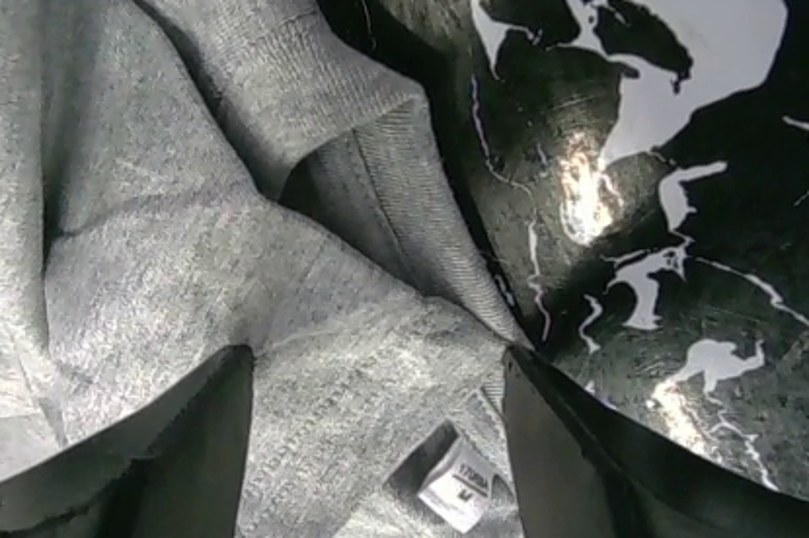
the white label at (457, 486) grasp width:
1.5 centimetres.
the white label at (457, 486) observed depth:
16.8 centimetres.
